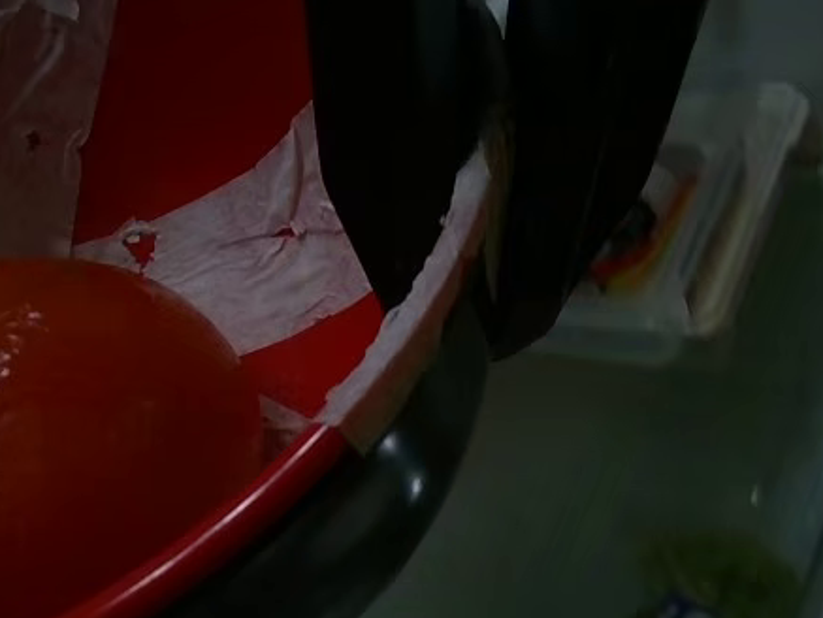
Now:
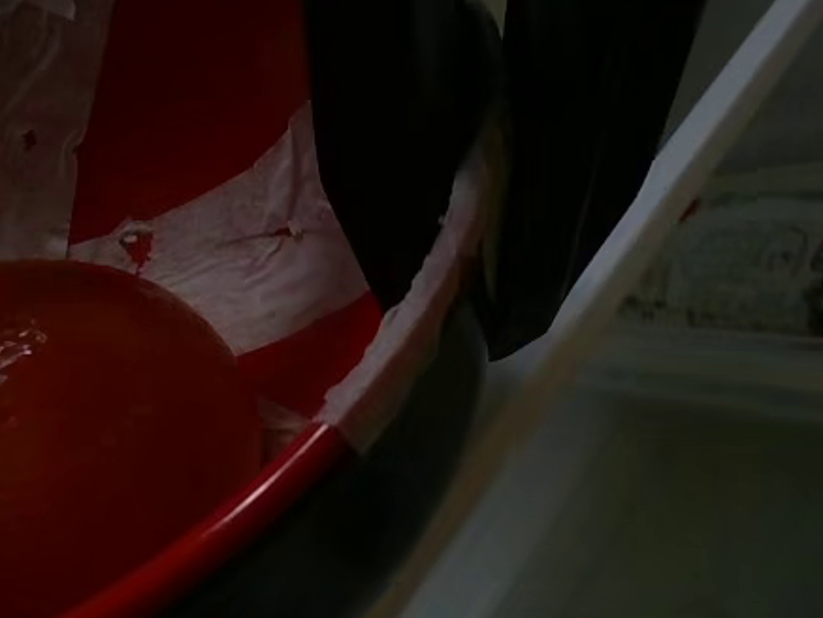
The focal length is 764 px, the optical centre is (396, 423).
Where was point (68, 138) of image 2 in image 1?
moved
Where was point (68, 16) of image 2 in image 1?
moved
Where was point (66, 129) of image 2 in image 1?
moved
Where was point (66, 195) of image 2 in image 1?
moved
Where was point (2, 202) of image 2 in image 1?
moved
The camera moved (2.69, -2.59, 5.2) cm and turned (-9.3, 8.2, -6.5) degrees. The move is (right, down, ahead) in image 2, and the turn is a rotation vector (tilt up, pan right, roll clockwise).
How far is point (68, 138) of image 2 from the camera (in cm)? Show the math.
Match in image 1: it moved, so can't triangulate
Estimated depth ≈ 15.7 cm
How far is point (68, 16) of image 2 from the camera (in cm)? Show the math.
Match in image 1: it moved, so can't triangulate
Estimated depth ≈ 14.6 cm
